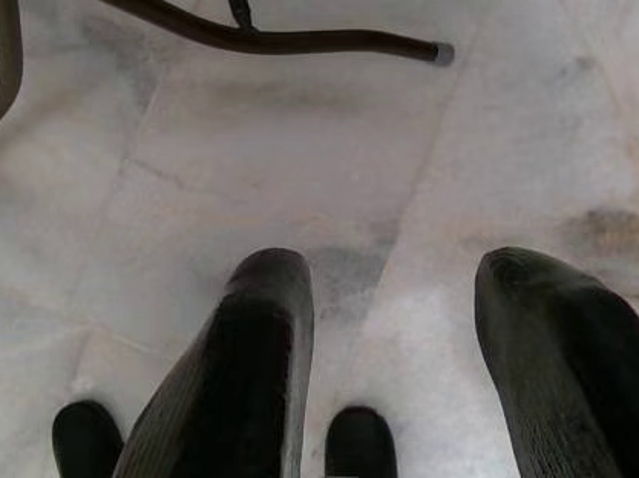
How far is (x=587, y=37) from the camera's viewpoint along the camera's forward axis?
698 millimetres

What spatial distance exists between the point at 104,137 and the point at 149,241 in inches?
5.50

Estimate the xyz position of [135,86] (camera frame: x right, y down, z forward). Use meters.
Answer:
(-0.219, -0.181, 0.731)

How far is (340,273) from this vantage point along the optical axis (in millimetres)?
672

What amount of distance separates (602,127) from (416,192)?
216 mm

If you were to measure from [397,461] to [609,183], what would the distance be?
0.370 m

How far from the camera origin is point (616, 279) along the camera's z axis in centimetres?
65.3

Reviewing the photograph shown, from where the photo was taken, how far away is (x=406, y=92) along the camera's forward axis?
2.303ft

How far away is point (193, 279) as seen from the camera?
68.3cm

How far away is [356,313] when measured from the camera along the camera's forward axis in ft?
2.174

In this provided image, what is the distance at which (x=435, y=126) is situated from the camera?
69.2cm

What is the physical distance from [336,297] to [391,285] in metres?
0.060

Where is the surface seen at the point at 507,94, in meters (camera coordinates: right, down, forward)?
(0.211, -0.162, 0.692)

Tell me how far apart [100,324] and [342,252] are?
0.916 feet

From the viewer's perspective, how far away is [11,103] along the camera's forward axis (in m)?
0.573

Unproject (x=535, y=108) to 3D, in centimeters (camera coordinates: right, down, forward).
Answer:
(24.0, -14.5, 68.7)

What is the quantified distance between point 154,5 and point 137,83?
9.87 inches

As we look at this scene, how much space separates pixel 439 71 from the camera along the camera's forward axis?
0.704 m
